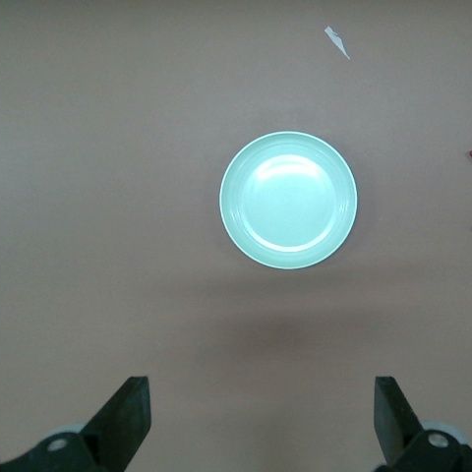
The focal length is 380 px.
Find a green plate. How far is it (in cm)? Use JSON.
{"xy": [287, 201], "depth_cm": 56.5}
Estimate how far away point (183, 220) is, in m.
0.58
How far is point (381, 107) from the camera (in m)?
0.55
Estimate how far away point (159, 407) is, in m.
0.61
